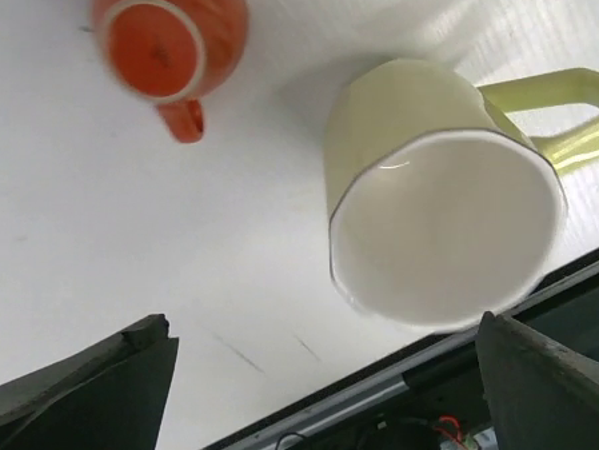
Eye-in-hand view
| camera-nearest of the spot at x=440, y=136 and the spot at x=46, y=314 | The spot at x=440, y=136. |
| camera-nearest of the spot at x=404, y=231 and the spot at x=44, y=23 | The spot at x=404, y=231. |
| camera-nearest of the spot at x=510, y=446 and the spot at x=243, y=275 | The spot at x=510, y=446. |
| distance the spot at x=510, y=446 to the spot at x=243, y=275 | 9.0 inches. |
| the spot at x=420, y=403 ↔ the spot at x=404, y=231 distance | 9.6 inches. |
